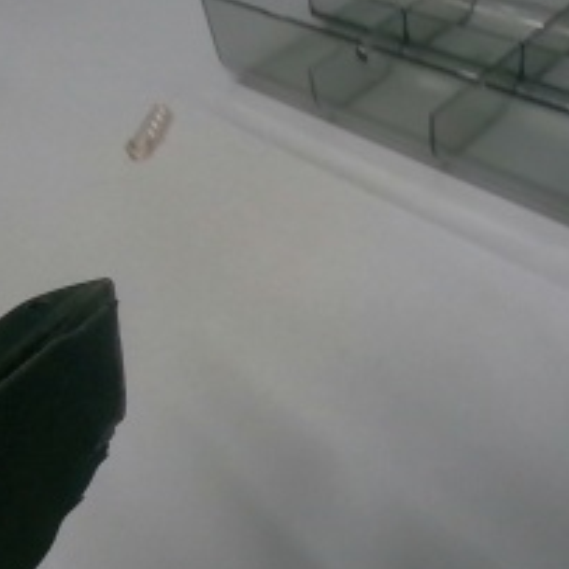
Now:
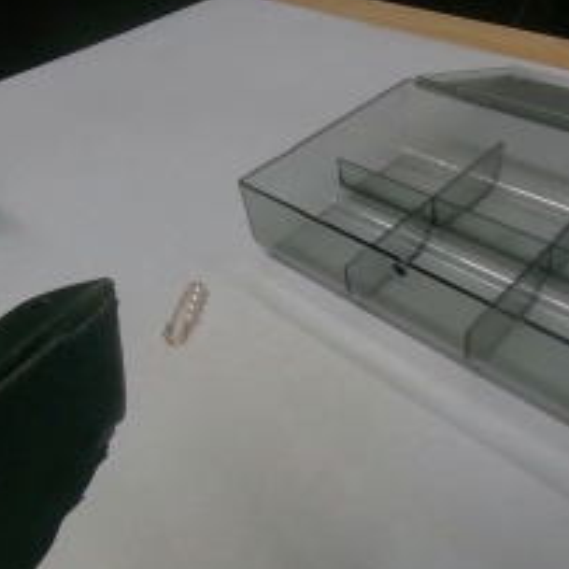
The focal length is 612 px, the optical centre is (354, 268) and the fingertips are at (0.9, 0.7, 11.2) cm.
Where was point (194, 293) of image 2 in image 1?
[157, 113]
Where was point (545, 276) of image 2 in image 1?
[519, 81]
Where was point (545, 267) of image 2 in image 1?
[518, 74]
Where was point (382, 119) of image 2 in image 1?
out of view
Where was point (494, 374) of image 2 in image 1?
[464, 170]
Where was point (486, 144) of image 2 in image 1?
out of view
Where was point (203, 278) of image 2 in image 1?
[167, 102]
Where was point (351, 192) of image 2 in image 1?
[323, 21]
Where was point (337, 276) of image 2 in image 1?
[303, 84]
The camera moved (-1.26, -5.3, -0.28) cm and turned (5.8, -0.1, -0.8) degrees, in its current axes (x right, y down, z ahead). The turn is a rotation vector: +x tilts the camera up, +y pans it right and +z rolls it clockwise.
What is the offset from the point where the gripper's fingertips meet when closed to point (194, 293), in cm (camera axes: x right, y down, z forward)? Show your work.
In image 1: (157, 113)
Lens distortion: small
Corrected for the turn = (157, 113) rotated by (-5.8, 0.1, 0.8) degrees = (164, 175)
Shift in y = 175 − 293 = -118 px
Pixels from centre = 175 − 268 = -93 px
Depth = (focal length × move down − pixels from centre × move ahead) ÷ shift = (612 × (-5.3) − (-93) × (-0.28)) ÷ (-118) = (-3243.6 − 26.04) ÷ (-118) = -3269.64 ÷ (-118) = 27.7 cm
Right of the camera = (x − centre x) × depth ÷ focal length = (194 − 354) × 27.7 ÷ 612 = -7.2 cm
Down from the camera = (y − centre y) × depth ÷ focal length = (293 − 268) × 27.7 ÷ 612 = 1.1 cm
From the fingertips = (right, down, depth) − fingertips = (-7.2, 1.1, 27.7) − (0.9, 0.7, 11.2) = (-8.1, 0.4, 16.5) cm
Between the fingers? no
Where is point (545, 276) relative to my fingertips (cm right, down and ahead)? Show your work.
In image 1: (519, 81)
Lens distortion: small
Corrected for the turn = (519, 81) rotated by (-5.8, 0.1, 0.8) degrees = (518, 149)
Shift in y = 149 − 276 = -127 px
Pixels from centre = 149 − 268 = -119 px
Depth = (focal length × move down − pixels from centre × move ahead) ÷ shift = (612 × (-5.3) − (-119) × (-0.28)) ÷ (-127) = (-3243.6 − 33.32) ÷ (-127) = -3276.92 ÷ (-127) = 25.8 cm
Right of the camera = (x − centre x) × depth ÷ focal length = (545 − 354) × 25.8 ÷ 612 = 8.1 cm
Down from the camera = (y − centre y) × depth ÷ focal length = (276 − 268) × 25.8 ÷ 612 = 0.3 cm
From the fingertips = (right, down, depth) − fingertips = (8.1, 0.3, 25.8) − (0.9, 0.7, 11.2) = (7.2, -0.4, 14.6) cm
Between the fingers? no
